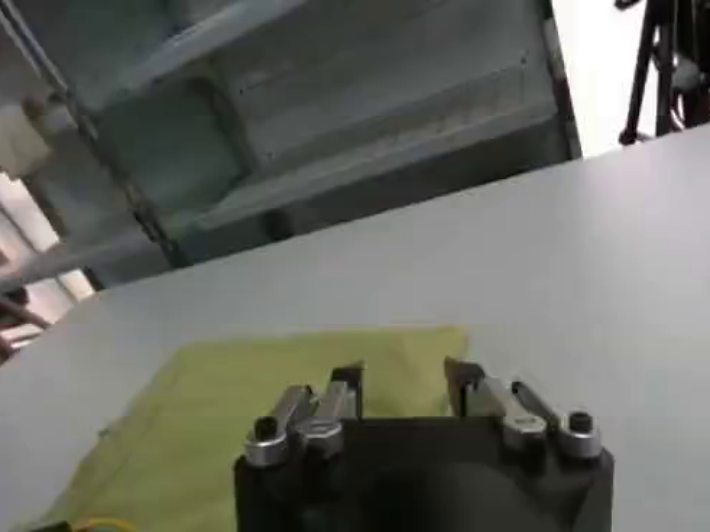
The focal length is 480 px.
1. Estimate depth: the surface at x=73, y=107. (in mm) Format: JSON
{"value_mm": 1071}
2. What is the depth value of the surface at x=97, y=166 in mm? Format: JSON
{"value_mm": 1776}
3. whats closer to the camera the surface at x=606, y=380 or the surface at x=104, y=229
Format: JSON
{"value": "surface at x=606, y=380"}
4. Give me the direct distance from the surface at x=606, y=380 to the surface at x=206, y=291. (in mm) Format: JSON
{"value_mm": 476}
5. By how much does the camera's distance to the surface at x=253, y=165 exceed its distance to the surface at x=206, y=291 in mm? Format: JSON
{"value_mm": 924}
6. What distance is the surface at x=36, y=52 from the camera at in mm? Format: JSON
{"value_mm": 1026}
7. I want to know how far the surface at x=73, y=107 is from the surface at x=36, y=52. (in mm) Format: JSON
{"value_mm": 113}
